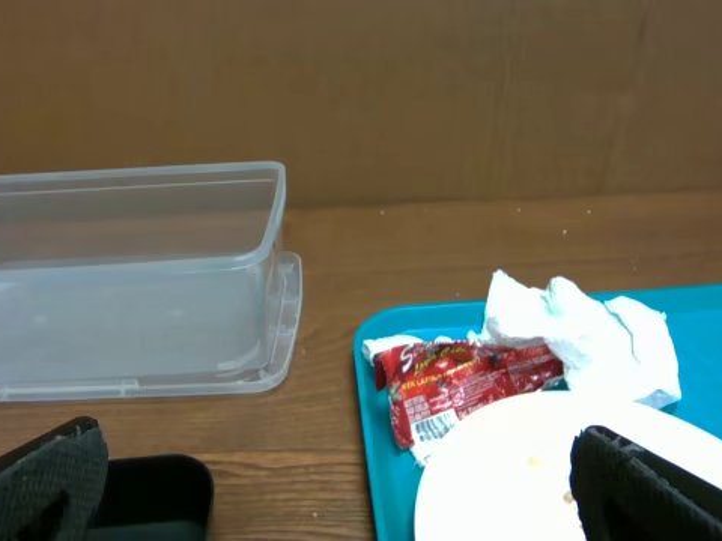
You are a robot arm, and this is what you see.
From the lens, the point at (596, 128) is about 23.0 inches away.
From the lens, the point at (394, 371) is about 11.8 inches away.
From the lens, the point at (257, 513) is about 10.2 inches away.
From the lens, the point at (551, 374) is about 12.1 inches away.
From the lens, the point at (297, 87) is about 21.7 inches away.
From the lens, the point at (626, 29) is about 20.9 inches away.
